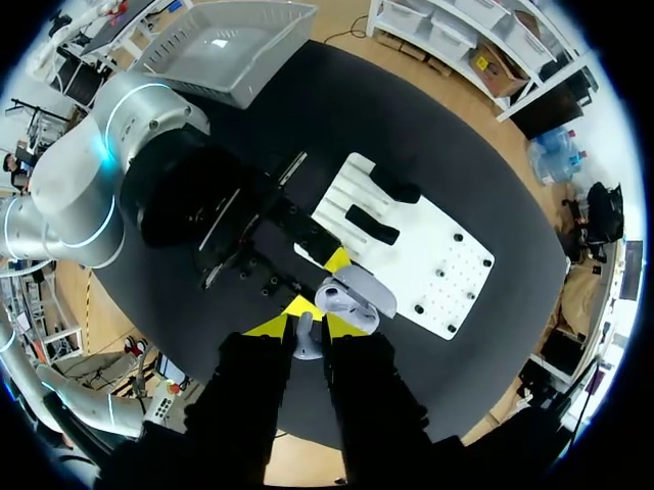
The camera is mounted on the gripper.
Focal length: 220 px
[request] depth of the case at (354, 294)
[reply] The camera is 137 mm from the case at (354, 294).
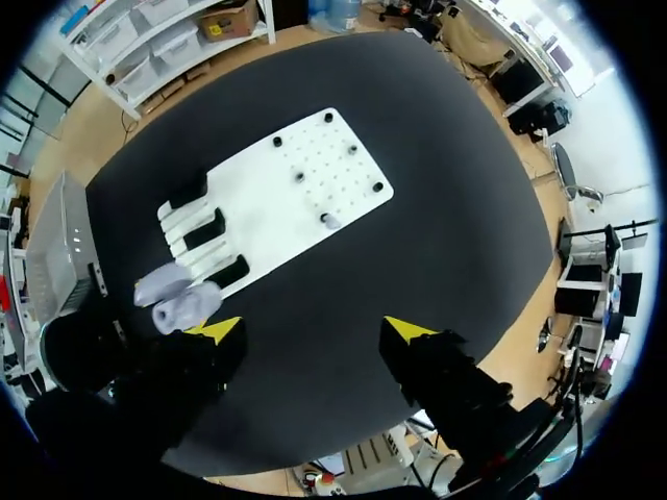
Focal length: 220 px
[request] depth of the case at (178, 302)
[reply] The camera is 113 mm from the case at (178, 302).
